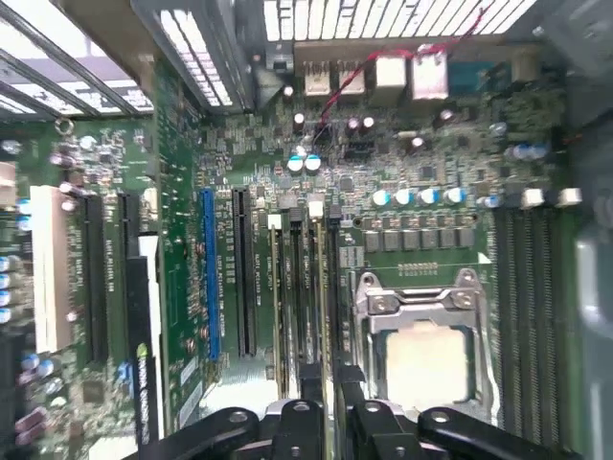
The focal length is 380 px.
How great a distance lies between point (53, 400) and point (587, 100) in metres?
0.329

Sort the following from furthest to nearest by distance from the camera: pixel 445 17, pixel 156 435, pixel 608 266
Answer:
1. pixel 608 266
2. pixel 445 17
3. pixel 156 435

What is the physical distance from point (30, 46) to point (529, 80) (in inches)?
8.58

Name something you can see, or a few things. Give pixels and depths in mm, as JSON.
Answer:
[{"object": "circuit board", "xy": [402, 163], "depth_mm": 211}]

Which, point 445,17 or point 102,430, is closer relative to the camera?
point 445,17

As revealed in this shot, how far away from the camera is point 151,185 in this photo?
208 millimetres

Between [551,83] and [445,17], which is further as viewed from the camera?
[551,83]

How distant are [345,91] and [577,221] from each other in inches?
5.88

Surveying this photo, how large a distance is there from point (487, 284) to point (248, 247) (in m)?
0.134

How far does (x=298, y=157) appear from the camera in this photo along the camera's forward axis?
202 mm

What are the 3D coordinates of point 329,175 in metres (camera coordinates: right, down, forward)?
(0.014, -0.033, 0.210)

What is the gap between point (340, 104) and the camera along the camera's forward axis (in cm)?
20.7

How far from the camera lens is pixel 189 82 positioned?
166mm

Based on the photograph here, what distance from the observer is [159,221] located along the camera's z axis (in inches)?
5.41

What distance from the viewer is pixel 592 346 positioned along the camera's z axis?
0.675 ft

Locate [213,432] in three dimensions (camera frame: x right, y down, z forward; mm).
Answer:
(-21, 46, 87)

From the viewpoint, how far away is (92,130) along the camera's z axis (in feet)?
0.682

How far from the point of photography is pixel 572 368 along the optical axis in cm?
21.0
